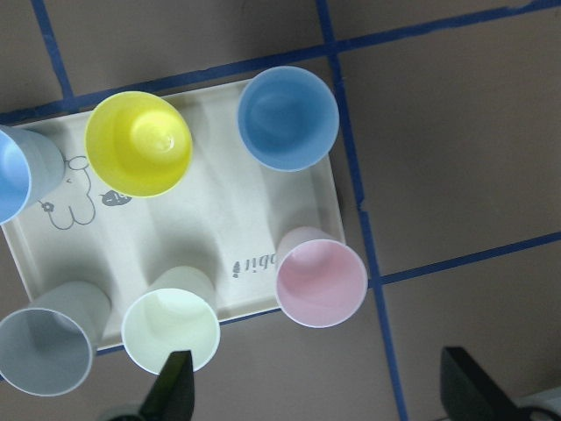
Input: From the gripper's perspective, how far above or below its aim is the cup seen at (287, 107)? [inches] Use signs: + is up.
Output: 5.0
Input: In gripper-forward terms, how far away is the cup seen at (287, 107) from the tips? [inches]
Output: 8.6
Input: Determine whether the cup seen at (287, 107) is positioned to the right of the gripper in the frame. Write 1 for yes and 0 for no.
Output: 0
